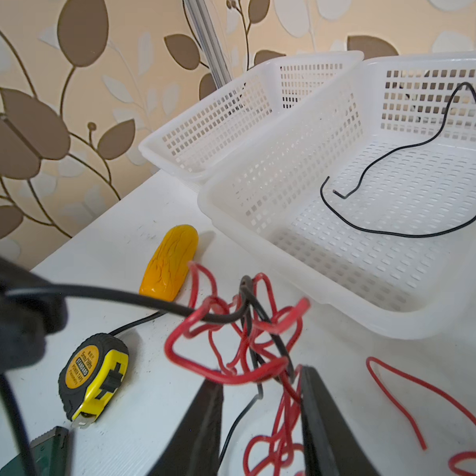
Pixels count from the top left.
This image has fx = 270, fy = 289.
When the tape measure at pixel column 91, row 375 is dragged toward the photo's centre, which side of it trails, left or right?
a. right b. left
b.
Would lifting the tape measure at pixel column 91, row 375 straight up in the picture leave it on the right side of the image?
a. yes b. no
b.
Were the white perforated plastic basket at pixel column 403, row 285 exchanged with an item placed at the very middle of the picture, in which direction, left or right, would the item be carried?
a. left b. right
b.
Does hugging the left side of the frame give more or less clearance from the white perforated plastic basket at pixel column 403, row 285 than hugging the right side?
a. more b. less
a.
